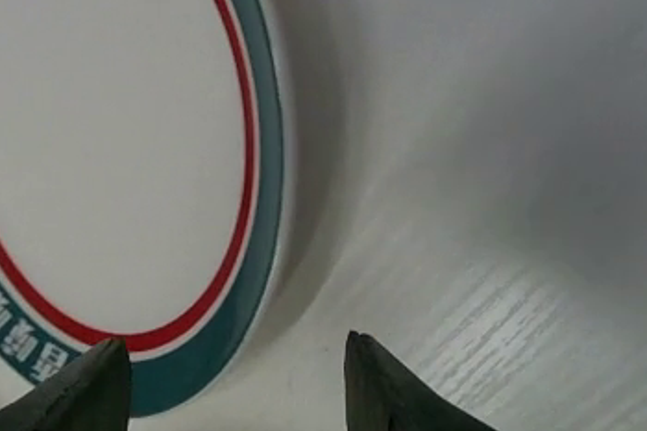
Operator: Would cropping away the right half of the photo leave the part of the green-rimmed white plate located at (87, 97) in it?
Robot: yes
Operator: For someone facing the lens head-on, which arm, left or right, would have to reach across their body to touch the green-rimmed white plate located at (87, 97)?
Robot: left
